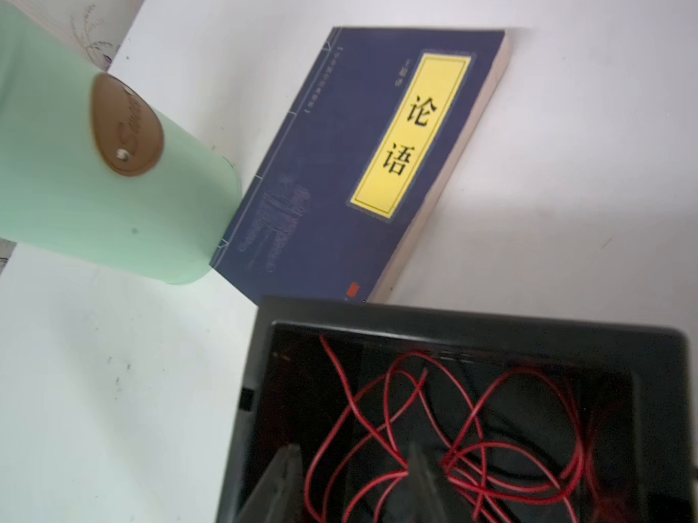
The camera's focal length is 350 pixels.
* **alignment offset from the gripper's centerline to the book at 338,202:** left by 0.7 cm; up by 2.9 cm
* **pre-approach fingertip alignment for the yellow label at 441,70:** right by 5.1 cm; up by 9.5 cm
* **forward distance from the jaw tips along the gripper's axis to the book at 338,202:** 13.9 cm
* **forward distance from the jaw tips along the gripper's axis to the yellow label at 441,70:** 15.7 cm
